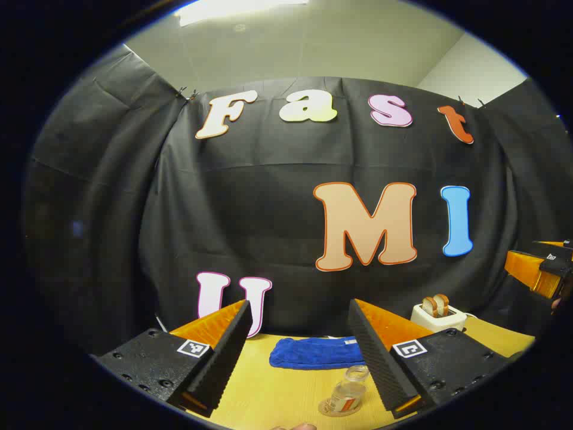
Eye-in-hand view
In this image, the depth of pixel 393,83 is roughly 611 mm.
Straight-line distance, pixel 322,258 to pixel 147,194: 760 mm.
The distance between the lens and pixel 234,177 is 652 mm.
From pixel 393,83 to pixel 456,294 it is 1085 mm.
